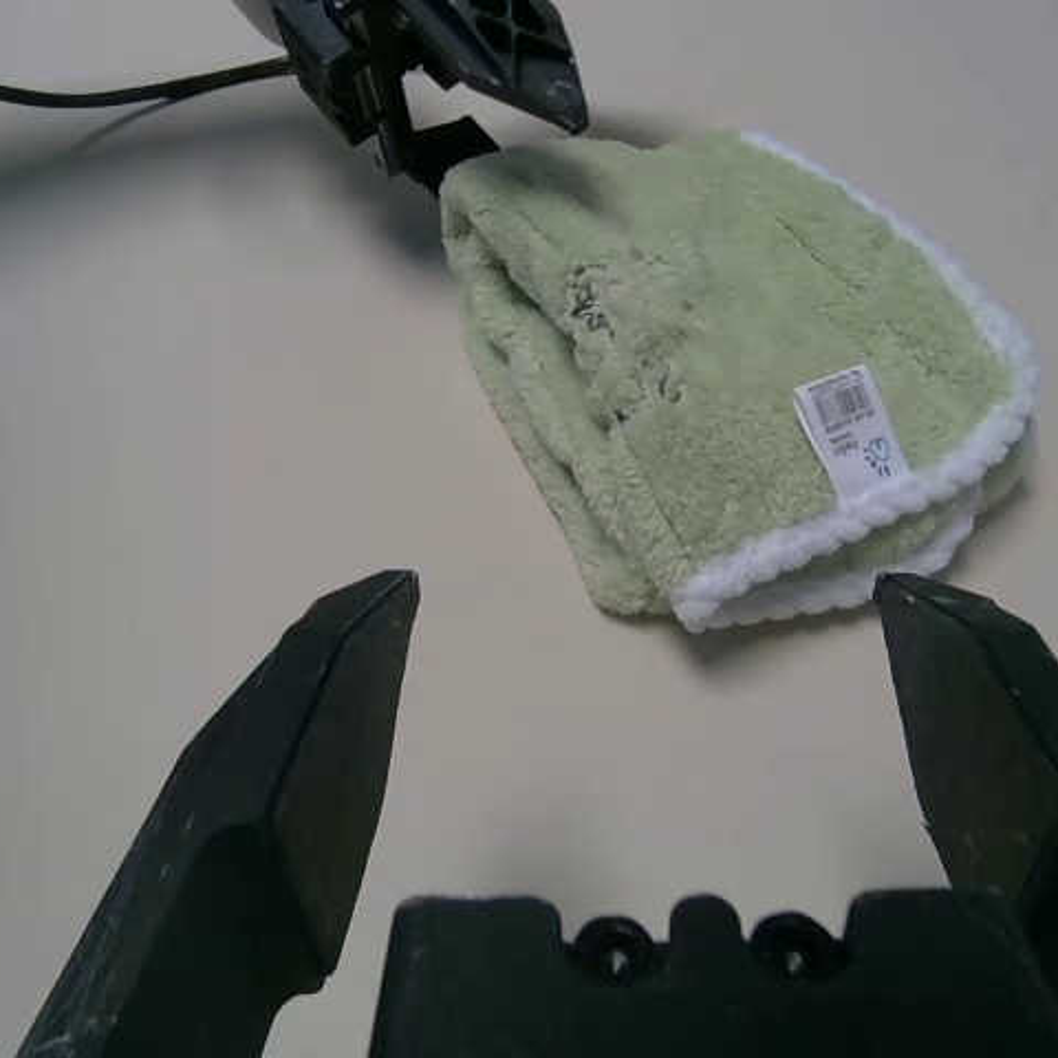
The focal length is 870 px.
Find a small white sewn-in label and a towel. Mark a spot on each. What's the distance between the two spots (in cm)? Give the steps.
Small white sewn-in label: pixel (840, 408), depth ≈ 21.6 cm
Towel: pixel (763, 397), depth ≈ 21.6 cm
Gap across the image ≈ 2.0 cm
Depth gap = 21.6 - 21.6 = 0.0 cm
Straight-line distance = √(gap across the image² + depth gap²) = √(2.0² + 0.0²) = 2.0 cm
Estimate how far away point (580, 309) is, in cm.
23.4
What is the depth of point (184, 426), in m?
0.247
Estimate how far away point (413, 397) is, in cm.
26.0
